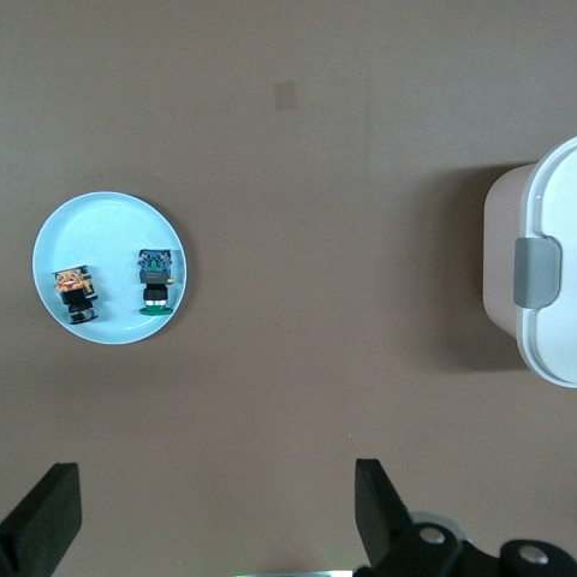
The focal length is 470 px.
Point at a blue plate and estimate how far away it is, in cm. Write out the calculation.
Position in the image: (100, 231)
Edge pixels: (54, 212), (165, 324)
Apparent size = sqrt((165 - 54)**2 + (324 - 212)**2) = 158 px
Real size ~ 18.5 cm
Depth = focal length * real size / apparent size = 470 * 18.5 / 158 = 55.0 cm
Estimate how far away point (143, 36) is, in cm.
51.9
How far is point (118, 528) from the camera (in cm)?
64.5
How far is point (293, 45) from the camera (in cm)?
52.0
